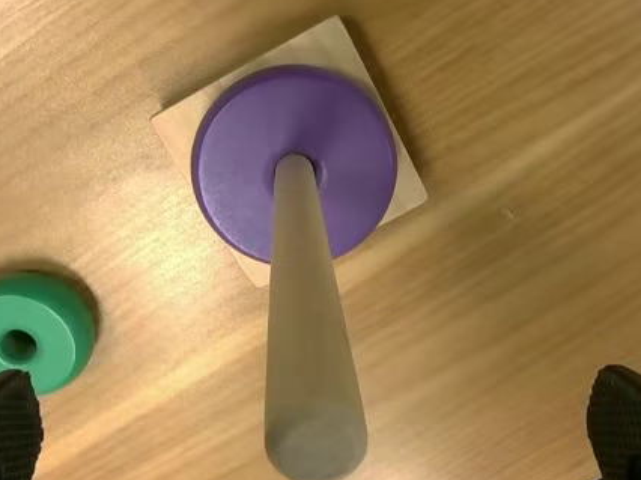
Q: Please determine how far apart point (476, 14) and point (89, 113) are. [centimeters] Digits only.
A: 16.5
Q: Locate a cylindrical peg with one point. Write "NOT_FOUND" for anything that's not in the picture.
A: (312, 345)
